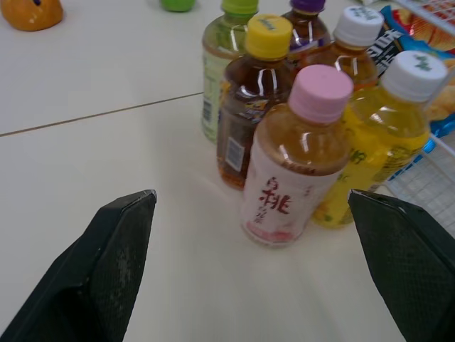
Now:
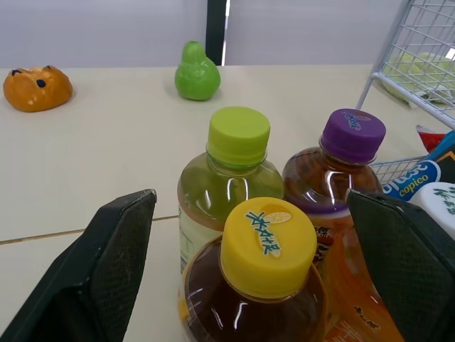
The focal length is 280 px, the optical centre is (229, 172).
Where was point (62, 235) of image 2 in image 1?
[105, 114]
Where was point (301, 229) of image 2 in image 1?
[284, 25]
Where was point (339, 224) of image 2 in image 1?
[304, 57]
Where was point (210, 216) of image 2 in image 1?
[228, 55]
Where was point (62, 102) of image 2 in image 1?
[56, 22]
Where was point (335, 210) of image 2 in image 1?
[302, 48]
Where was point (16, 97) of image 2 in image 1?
[17, 16]
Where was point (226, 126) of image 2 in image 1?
out of view
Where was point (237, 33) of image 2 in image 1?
out of view
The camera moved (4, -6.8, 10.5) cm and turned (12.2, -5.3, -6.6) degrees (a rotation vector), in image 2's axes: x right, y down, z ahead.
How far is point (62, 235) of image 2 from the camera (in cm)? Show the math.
Match in image 1: (105, 114)
Lens distortion: small
With the camera's turn undone = (105, 114) rotated by (-12.2, 5.3, 6.6) degrees = (141, 164)
Shift in x = 141 - 62 = 79 px
Pixels from centre = 141 - 229 = -88 px
Depth = (focal length * move right - pixels from centre * move ahead) / shift = (280 * 4 - (-88) * 10.5) / 79 = (1120 - (-924)) / 79 = 2044 / 79 = 25.9 cm
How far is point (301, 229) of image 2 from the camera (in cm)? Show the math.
Match in image 1: (284, 25)
Lens distortion: small
With the camera's turn undone = (284, 25) rotated by (-12.2, 5.3, 6.6) degrees = (318, 100)
Shift in y = 100 - 229 = -129 px
Pixels from centre = 100 - 172 = -72 px
Depth = (focal length * move down - pixels from centre * move ahead) / shift = (280 * (-6.8) - (-72) * 10.5) / (-129) = (-1904 - (-756)) / (-129) = -1148 / (-129) = 8.9 cm
